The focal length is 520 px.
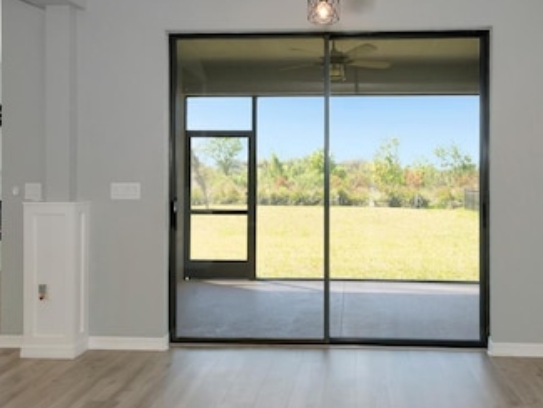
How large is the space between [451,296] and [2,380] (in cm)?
356

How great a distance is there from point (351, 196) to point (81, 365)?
2298 mm

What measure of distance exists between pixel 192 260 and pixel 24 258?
121cm

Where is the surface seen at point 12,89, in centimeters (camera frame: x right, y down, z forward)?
(-191, -87, 411)

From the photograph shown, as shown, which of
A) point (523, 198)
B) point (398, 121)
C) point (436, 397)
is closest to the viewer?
point (436, 397)

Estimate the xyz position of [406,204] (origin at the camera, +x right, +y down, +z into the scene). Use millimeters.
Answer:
(1139, 4, 4246)

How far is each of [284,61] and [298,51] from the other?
140 millimetres

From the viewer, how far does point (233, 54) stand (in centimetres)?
413

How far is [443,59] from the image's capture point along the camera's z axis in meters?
3.98

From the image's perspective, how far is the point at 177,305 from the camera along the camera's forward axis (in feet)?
13.9

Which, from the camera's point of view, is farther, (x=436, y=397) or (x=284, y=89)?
(x=284, y=89)

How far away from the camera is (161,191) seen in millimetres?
4021

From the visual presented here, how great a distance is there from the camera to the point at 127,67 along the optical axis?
4024 millimetres

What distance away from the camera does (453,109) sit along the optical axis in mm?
4095

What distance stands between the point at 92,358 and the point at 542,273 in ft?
10.7

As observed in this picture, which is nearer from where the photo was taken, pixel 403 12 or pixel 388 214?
pixel 403 12

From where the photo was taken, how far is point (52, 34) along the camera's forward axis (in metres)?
3.99

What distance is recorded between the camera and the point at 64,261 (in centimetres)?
396

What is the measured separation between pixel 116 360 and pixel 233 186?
153 cm

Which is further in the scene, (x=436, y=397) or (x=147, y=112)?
(x=147, y=112)

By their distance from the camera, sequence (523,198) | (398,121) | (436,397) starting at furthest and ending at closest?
(398,121) > (523,198) > (436,397)

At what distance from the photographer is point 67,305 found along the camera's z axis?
3.96m

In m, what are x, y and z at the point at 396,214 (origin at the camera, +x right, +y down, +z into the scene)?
(1.07, 0.09, 4.30)
